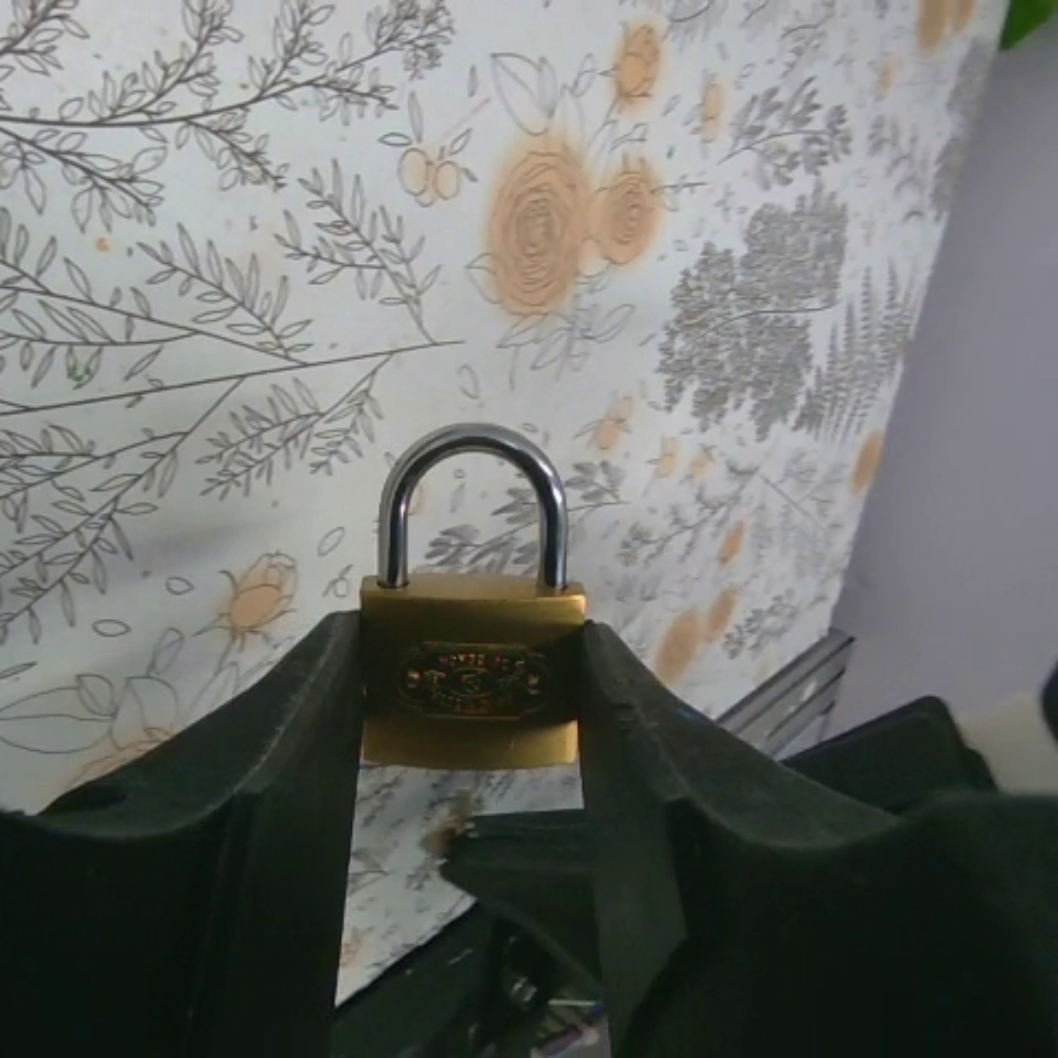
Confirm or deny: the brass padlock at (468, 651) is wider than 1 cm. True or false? True.
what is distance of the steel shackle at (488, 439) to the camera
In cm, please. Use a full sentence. The steel shackle at (488, 439) is at a depth of 13.4 cm.
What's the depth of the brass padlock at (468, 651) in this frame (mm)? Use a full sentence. The brass padlock at (468, 651) appears at a camera distance of 137 mm.
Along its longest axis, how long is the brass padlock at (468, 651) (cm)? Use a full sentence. The length of the brass padlock at (468, 651) is about 5.5 cm.
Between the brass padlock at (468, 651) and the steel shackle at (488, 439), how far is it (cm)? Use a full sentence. The Euclidean distance from the steel shackle at (488, 439) to the brass padlock at (468, 651) measures 3.3 cm.
